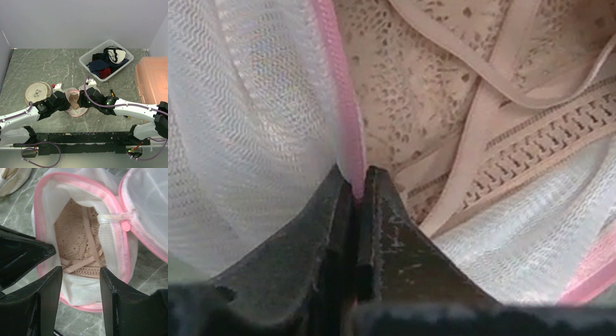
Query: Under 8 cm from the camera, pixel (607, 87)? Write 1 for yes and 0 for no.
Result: 0
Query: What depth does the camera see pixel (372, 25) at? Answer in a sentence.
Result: It's roughly 17.8 cm from the lens.
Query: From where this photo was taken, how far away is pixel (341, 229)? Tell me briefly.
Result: About 10.5 cm.
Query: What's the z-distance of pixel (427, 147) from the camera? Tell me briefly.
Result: Close to 18.7 cm.
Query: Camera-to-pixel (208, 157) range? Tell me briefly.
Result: Maybe 13.9 cm.
